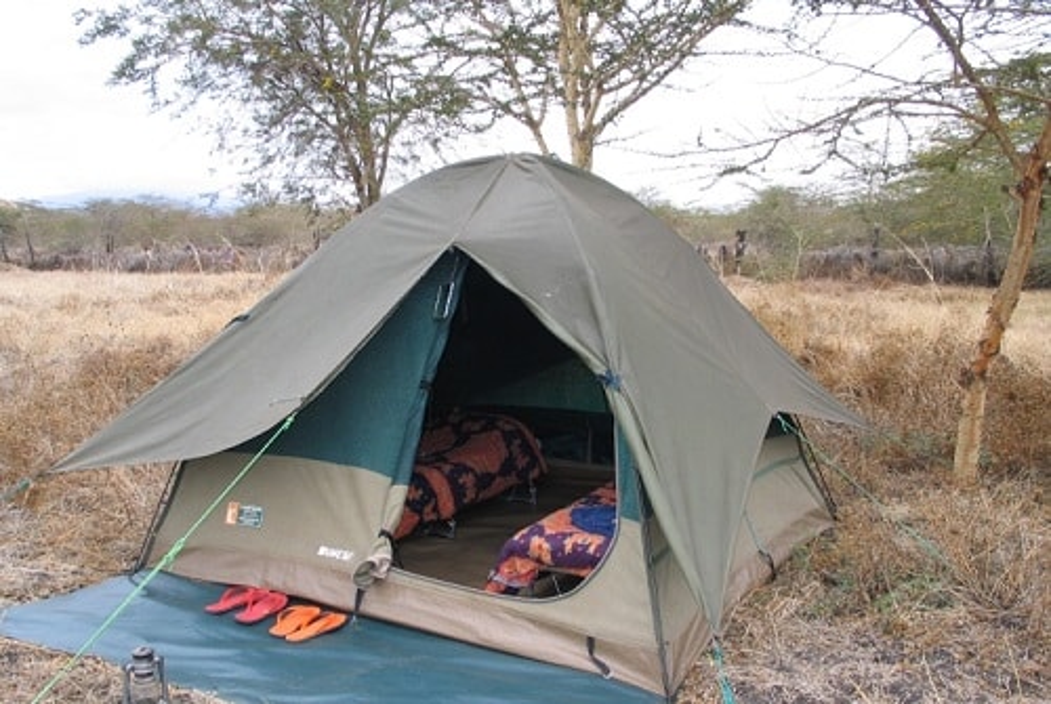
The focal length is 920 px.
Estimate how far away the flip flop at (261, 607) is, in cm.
315.0
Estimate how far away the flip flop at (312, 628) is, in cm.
302.9
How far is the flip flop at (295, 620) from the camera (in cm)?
307.2
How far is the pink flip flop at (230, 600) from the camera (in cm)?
319.9
